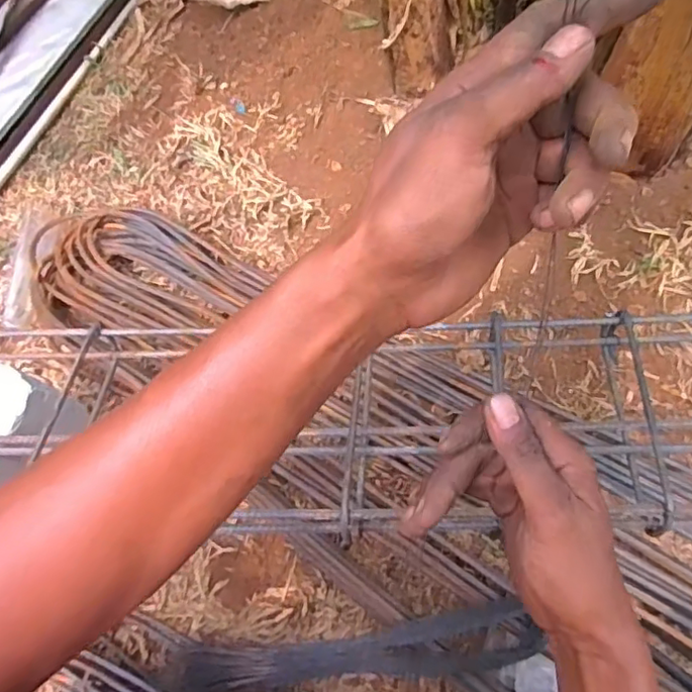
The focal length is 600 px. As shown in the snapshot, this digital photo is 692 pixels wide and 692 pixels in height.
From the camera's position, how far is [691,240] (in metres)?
0.90

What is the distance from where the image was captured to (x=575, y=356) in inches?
36.34

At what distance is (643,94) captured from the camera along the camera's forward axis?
0.81 meters

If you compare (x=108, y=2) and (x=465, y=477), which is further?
(x=108, y=2)

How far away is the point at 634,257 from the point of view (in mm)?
908

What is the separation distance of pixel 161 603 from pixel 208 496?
0.64m

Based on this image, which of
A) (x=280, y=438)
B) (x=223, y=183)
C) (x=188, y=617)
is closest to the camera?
(x=280, y=438)

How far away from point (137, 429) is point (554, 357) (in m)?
0.79

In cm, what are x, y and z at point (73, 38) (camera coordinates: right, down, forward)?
(-71.6, -81.4, 157.0)

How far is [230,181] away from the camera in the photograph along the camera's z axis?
45.75 inches

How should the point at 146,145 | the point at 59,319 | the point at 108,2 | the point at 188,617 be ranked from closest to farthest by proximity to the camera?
the point at 188,617 < the point at 59,319 < the point at 146,145 < the point at 108,2

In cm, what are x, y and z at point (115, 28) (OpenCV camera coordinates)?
(-63.4, -88.1, 163.8)

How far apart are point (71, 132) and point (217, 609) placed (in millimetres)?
1135

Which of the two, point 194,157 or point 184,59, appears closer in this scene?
point 194,157

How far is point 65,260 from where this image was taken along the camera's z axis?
1073 millimetres

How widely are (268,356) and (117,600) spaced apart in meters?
0.13

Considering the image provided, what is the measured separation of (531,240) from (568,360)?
0.661 feet

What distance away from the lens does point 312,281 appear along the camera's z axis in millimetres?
247

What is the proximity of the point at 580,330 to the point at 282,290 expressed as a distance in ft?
2.50

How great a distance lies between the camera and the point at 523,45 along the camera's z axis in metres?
0.23

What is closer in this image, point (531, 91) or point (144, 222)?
point (531, 91)

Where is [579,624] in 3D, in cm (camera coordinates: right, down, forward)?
(11.9, 14.0, 30.8)

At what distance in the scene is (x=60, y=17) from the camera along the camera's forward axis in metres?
1.65
